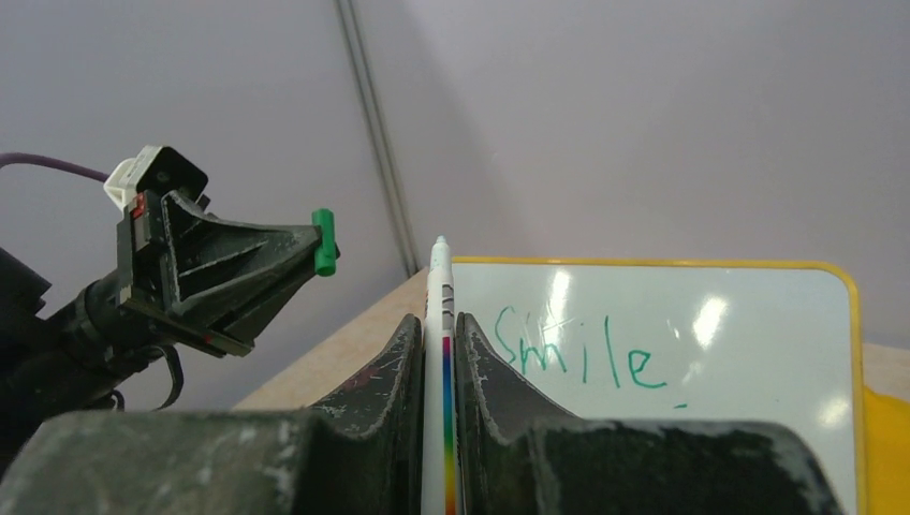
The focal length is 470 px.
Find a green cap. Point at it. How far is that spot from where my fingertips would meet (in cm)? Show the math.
Where the fingertips would meet: pixel (442, 324), depth ~ 14.9 cm
Green cap: pixel (323, 217), depth ~ 25.7 cm
Forward = object depth - fingertip depth = 25.7 - 14.9 = 10.8 cm
Right of the fingertips ~ -6.9 cm
Down from the fingertips ~ -4.4 cm
Straight-line distance = sqrt(forward**2 + right**2 + down**2) = sqrt(10.8**2 + (-6.9)**2 + (-4.4)**2) = 13.6 cm
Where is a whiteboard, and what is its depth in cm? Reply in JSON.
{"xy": [664, 340], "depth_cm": 38.0}
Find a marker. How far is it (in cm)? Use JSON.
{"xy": [440, 488], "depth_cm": 9.5}
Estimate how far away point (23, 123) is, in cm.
53.2
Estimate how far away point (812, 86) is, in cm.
52.3
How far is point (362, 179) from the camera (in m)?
0.941
